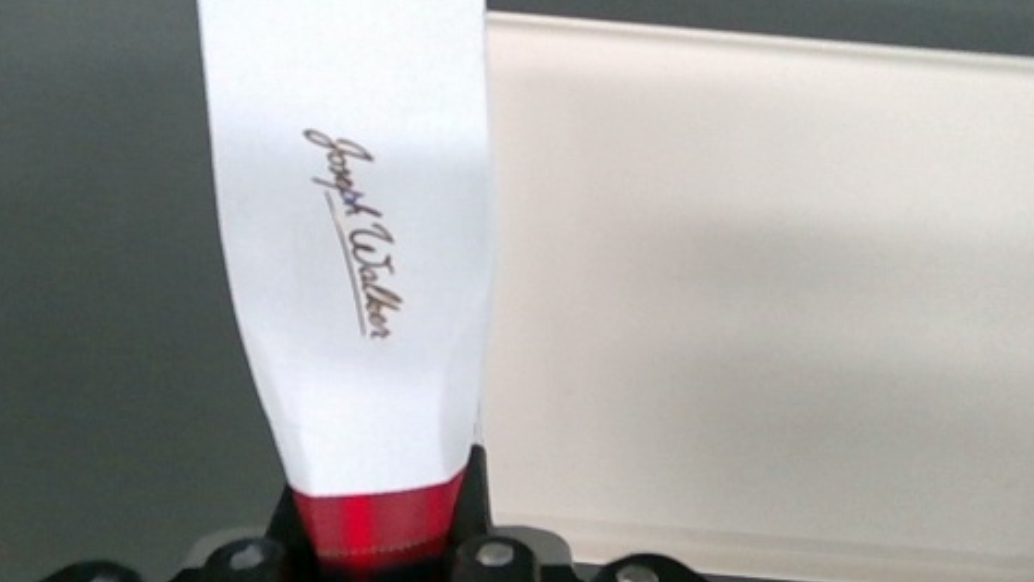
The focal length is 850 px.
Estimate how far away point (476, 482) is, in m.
0.139
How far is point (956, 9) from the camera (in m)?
0.365
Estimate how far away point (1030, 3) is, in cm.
36.3
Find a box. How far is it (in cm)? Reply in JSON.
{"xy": [350, 199], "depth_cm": 11.6}
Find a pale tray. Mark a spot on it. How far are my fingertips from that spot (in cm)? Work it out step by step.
Where the fingertips would meet: at (384, 478), depth: about 16.3 cm
Pale tray: at (792, 304), depth: about 40.0 cm
Forward = object depth - fingertip depth = 40.0 - 16.3 = 23.7 cm
Right of the fingertips: about 17.6 cm
Down from the fingertips: about -0.7 cm
Total distance = sqrt(forward^2 + right^2 + down^2) = sqrt(23.7^2 + 17.6^2 + (-0.7)^2) = 29.5 cm
